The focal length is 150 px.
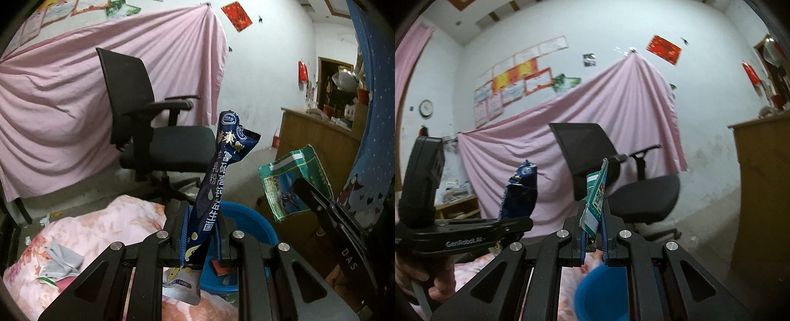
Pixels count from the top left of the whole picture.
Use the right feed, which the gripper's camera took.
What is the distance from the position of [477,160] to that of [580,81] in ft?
3.776

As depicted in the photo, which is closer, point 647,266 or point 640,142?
point 647,266

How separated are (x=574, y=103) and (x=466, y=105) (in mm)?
1316

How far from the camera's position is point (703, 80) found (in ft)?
3.372

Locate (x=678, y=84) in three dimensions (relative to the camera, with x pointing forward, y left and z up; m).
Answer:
(1.056, -0.784, 0.715)

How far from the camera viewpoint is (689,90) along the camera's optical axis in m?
1.048

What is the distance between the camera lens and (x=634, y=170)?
106.8 cm

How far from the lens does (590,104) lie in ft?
3.582

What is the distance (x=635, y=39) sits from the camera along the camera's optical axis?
3.498ft

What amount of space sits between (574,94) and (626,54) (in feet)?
2.088

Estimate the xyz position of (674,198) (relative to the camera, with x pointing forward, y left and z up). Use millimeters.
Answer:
(552, -346, -141)

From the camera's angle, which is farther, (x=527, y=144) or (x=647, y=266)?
(x=527, y=144)

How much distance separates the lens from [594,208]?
98mm

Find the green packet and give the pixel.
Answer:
(596, 197)

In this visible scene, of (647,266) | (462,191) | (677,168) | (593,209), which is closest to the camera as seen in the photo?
(647,266)

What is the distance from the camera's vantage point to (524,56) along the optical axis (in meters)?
1.140

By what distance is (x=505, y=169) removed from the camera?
110.5 centimetres

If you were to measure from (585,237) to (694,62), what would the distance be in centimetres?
180.4
